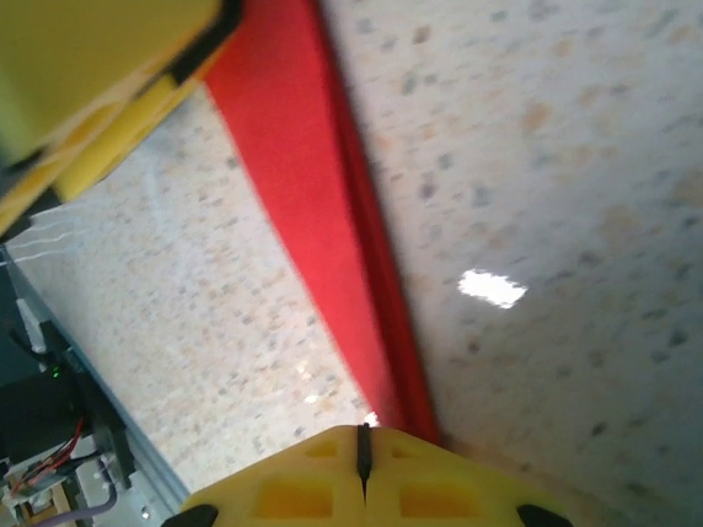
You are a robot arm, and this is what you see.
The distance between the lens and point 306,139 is 3.7 in.
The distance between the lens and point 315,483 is 2.7 in.
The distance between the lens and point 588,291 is 2.5 in.
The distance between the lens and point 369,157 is 3.4 in.
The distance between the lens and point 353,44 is 3.2 in.
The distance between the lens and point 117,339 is 10.9 in.
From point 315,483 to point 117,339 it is 9.7 in.
